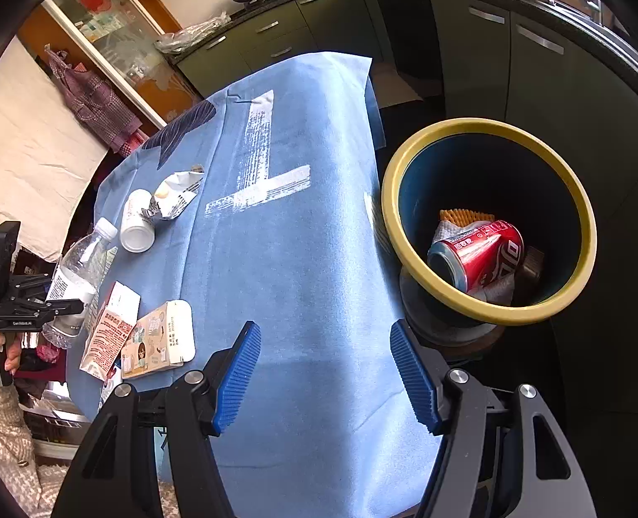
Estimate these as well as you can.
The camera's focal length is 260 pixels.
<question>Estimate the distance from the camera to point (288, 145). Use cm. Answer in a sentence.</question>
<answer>It's about 24.0 centimeters away.</answer>
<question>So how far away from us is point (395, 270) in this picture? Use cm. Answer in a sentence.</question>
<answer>It's about 21.9 centimeters away.</answer>
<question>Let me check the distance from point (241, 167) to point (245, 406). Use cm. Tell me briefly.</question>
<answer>Estimated: 23.0 centimeters.</answer>
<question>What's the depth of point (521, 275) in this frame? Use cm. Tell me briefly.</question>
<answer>Roughly 23.1 centimeters from the viewpoint.</answer>
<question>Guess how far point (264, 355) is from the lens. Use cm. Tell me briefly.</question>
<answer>Roughly 16.2 centimeters.</answer>
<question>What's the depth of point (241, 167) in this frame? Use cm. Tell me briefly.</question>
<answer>Close to 25.8 centimeters.</answer>
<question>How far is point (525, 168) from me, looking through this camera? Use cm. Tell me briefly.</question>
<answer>Roughly 22.1 centimeters.</answer>
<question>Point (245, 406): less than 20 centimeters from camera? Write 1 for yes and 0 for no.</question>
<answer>1</answer>
